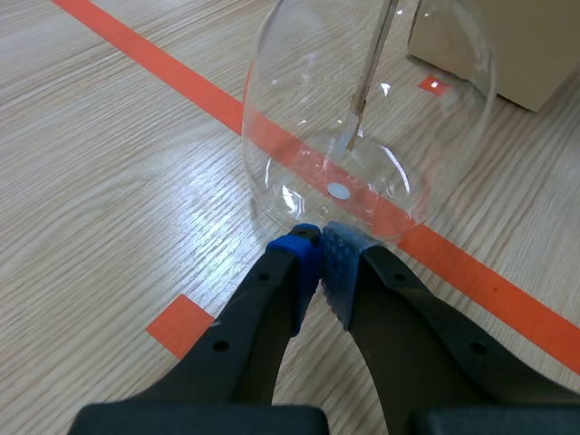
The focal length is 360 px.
In this image, the depth of point (125, 263) is roughly 15.7 cm.
In this image, the depth of point (51, 107) is roughly 20.5 cm.
In this image, the depth of point (15, 269) is roughly 15.3 cm.
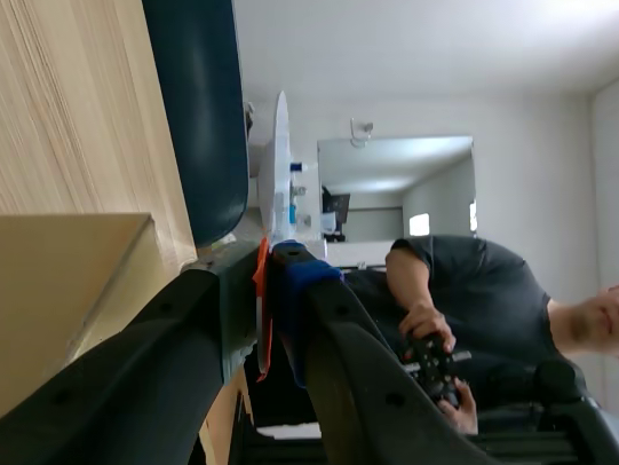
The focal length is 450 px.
In this image, the depth of point (409, 109) is roughly 285.6 cm.
In this image, the depth of point (343, 53) is roughly 227.1 cm.
In this image, the depth of point (552, 32) is roughly 206.3 cm.
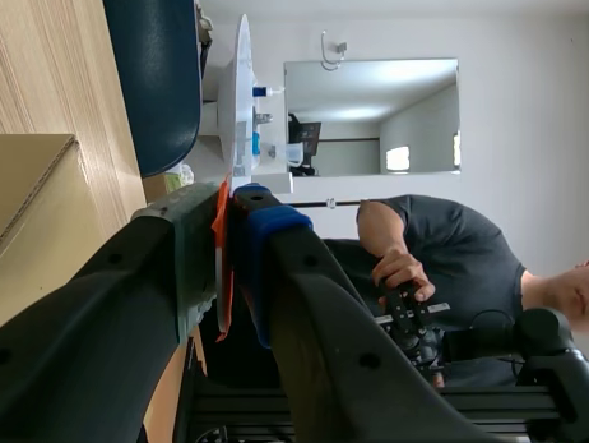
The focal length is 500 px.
In this image, the depth of point (100, 40) is roughly 46.7 cm.
In this image, the depth of point (353, 321) is roughly 7.5 cm.
In this image, the depth of point (519, 201) is roughly 283.6 cm.
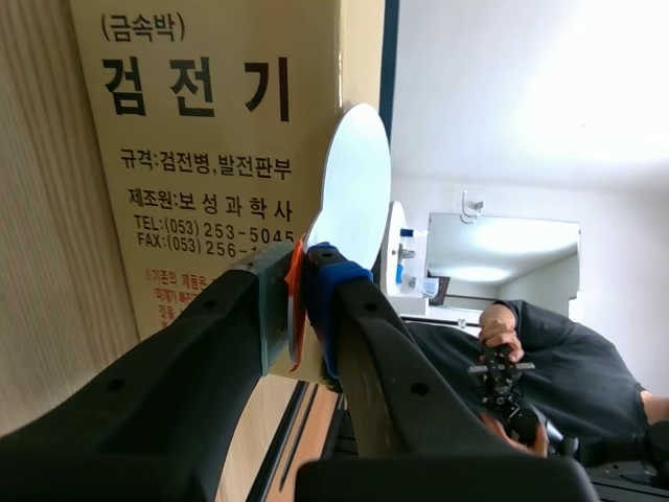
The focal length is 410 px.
In this image, the depth of point (615, 104) is roughly 185.3 cm.
In this image, the depth of point (628, 201) is roughly 263.7 cm.
In this image, the depth of point (35, 314) is roughly 14.9 cm.
